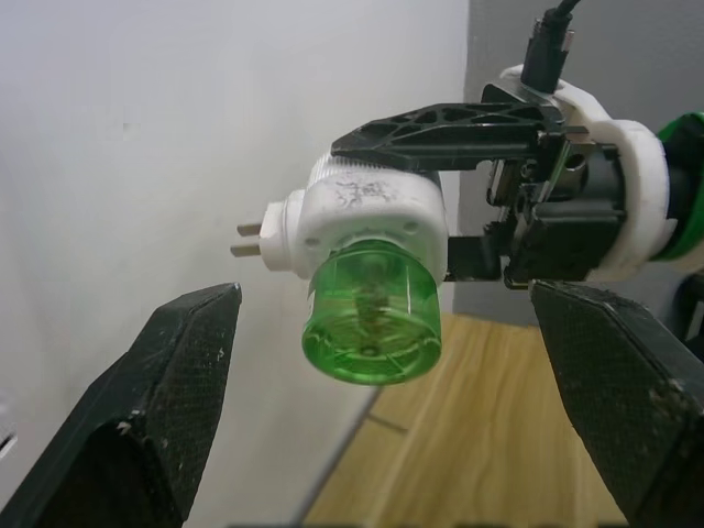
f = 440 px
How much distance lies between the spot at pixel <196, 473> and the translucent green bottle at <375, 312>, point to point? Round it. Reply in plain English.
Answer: The distance separating the spot at pixel <196, 473> and the translucent green bottle at <375, 312> is roughly 2 in.
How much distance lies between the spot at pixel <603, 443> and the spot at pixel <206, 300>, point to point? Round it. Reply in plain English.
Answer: The distance separating the spot at pixel <603, 443> and the spot at pixel <206, 300> is roughly 3 in.
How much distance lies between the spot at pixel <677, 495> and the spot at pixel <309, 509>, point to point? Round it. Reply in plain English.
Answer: The distance separating the spot at pixel <677, 495> and the spot at pixel <309, 509> is roughly 14 in.
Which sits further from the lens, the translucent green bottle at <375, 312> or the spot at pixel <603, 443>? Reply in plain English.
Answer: Of the spot at pixel <603, 443> and the translucent green bottle at <375, 312>, the more remote from the camera is the translucent green bottle at <375, 312>.
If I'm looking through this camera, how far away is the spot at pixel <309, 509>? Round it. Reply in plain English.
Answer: The spot at pixel <309, 509> appears at a camera distance of 14 in.
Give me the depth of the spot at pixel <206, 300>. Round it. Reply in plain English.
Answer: The spot at pixel <206, 300> appears at a camera distance of 3 in.
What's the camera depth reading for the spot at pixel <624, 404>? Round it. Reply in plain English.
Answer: Looking through the camera, the spot at pixel <624, 404> is about 3 in away.
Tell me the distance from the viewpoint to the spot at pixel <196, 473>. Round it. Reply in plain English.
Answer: The camera is separated from the spot at pixel <196, 473> by 3 in.
